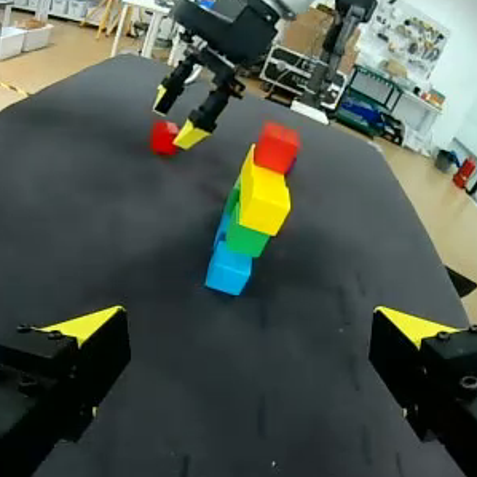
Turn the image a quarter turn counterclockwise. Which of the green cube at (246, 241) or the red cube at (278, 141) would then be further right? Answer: The green cube.
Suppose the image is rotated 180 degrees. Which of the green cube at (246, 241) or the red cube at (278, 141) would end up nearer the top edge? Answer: The green cube.
